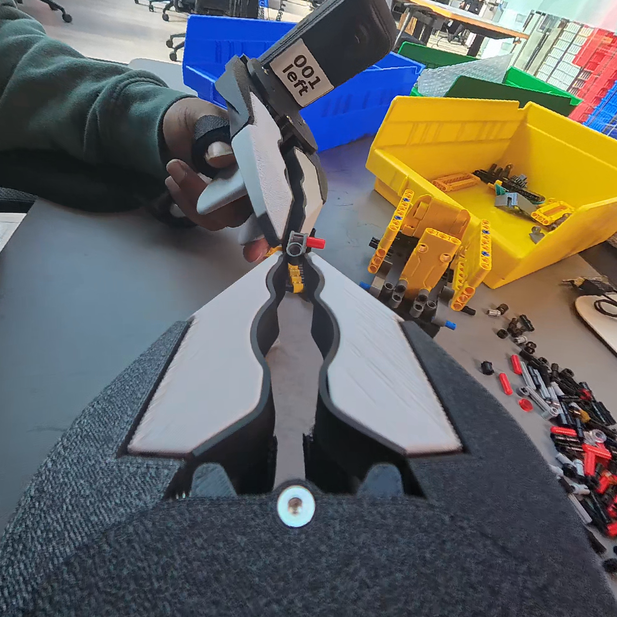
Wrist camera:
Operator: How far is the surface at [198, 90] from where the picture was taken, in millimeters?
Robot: 427mm
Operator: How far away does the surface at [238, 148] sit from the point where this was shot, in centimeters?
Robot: 16.1cm
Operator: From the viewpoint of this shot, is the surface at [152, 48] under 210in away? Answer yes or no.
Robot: yes
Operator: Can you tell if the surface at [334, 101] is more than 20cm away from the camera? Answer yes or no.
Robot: yes
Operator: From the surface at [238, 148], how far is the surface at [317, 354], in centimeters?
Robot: 13.8cm
